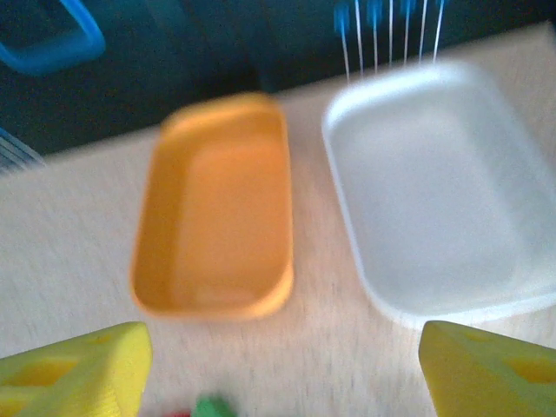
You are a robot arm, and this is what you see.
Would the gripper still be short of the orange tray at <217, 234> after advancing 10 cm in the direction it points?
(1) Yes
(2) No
1

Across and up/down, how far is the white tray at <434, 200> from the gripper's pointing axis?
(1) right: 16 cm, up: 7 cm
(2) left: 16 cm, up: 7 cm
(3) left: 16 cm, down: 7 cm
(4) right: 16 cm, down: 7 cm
4

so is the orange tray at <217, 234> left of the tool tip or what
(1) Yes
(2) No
1

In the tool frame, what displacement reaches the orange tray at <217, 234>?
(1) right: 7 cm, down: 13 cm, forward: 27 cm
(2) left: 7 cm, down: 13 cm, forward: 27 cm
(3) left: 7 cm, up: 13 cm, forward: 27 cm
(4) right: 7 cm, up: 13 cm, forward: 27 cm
2

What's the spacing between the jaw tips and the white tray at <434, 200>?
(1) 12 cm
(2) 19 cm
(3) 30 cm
3

